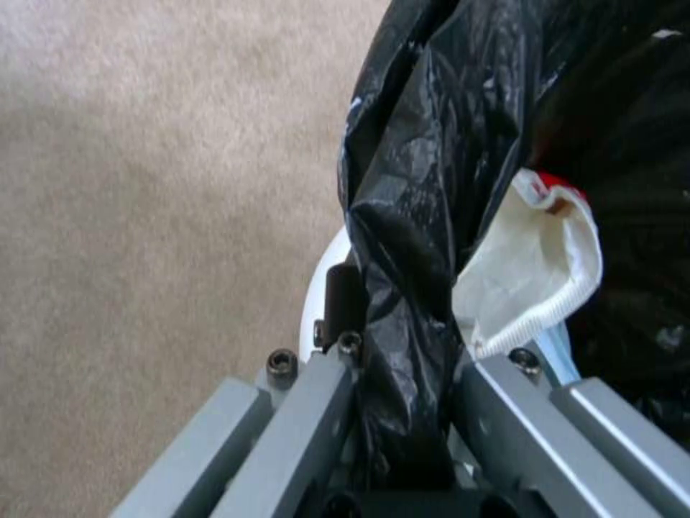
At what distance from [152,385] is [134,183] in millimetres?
217

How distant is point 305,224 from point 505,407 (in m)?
0.46

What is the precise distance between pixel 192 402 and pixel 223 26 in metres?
0.50

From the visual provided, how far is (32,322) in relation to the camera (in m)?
0.40

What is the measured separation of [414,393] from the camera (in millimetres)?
86

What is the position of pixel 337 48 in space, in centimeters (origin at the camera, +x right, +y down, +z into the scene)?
(-0.9, -30.3, 68.5)

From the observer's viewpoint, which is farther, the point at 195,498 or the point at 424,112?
the point at 424,112

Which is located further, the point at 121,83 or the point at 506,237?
the point at 121,83

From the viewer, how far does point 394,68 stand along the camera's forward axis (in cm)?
10.5

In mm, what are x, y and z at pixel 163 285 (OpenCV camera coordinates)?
(-226, 27, 445)

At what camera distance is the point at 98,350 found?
1.320ft

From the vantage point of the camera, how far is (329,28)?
2.302 feet

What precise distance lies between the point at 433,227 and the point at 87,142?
1.875 feet

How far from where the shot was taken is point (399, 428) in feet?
0.28

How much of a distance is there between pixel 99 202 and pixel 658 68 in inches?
22.00

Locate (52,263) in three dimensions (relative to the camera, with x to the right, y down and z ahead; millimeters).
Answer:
(-353, 7, 426)

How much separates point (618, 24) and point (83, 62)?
0.67 m

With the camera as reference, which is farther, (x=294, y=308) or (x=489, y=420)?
(x=294, y=308)

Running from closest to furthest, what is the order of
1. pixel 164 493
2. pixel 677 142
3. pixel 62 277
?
pixel 164 493 → pixel 677 142 → pixel 62 277

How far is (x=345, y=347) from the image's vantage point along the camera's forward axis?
10.2 centimetres

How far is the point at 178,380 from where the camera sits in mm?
409

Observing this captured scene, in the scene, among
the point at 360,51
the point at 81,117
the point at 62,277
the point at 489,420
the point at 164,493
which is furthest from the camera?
the point at 360,51

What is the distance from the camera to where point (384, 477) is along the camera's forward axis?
0.09 metres
